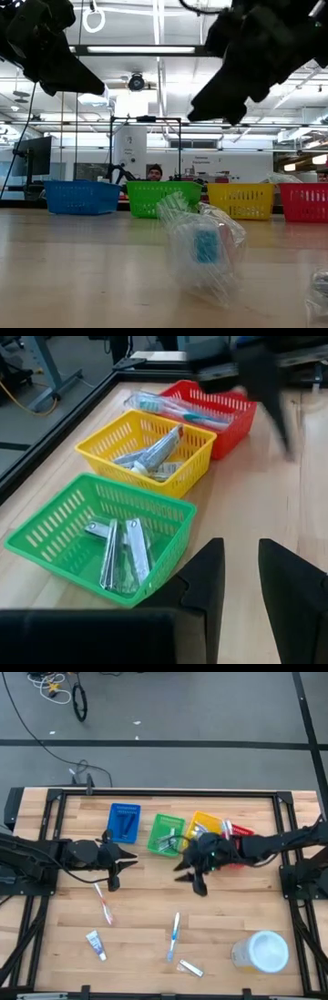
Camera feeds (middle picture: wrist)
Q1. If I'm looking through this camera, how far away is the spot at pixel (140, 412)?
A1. about 43.9 cm

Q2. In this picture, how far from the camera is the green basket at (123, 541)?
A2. about 32.9 cm

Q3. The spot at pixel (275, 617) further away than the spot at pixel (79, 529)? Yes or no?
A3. no

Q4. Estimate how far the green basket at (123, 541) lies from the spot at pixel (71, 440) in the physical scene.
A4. about 27.1 cm

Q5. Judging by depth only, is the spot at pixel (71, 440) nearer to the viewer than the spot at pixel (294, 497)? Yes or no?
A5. no

